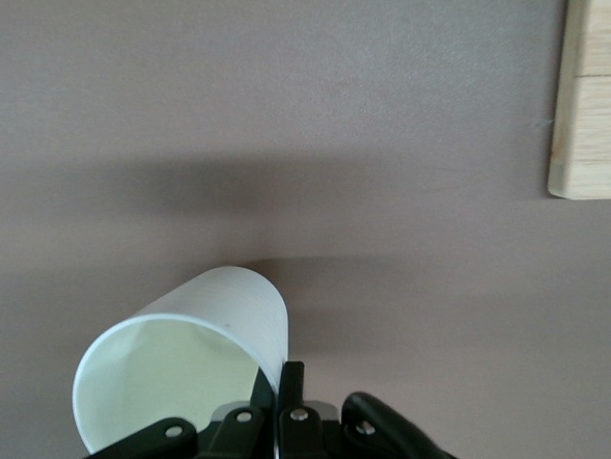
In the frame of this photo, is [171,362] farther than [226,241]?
No

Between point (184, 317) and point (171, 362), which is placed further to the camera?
point (171, 362)

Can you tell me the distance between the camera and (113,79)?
19.3 centimetres

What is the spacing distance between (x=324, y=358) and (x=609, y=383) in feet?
0.538

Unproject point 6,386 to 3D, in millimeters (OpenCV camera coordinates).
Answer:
(-178, 94, 236)

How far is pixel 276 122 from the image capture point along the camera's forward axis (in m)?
0.196

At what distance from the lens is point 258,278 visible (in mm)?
206

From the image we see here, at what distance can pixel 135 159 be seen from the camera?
0.202m

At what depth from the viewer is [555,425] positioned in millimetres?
233

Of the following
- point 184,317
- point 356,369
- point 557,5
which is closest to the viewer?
point 184,317

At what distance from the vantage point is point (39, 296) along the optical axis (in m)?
0.221

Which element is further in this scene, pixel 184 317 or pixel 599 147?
pixel 599 147

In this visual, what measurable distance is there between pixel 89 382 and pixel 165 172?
0.342 feet

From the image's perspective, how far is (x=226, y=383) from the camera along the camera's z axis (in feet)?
0.658

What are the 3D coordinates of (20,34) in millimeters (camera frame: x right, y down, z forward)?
(-134, -92, 189)

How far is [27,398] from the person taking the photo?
23.7 centimetres

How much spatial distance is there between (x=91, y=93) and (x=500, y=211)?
0.211 meters

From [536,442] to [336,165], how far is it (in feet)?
0.674

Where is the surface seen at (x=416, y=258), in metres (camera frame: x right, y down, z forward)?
(0.058, 0.015, 0.211)

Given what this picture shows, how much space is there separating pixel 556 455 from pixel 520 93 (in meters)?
0.213

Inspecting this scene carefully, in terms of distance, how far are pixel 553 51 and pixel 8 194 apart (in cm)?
27.7

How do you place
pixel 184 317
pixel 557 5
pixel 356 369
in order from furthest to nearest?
pixel 356 369, pixel 557 5, pixel 184 317

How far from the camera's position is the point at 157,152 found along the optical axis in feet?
0.658
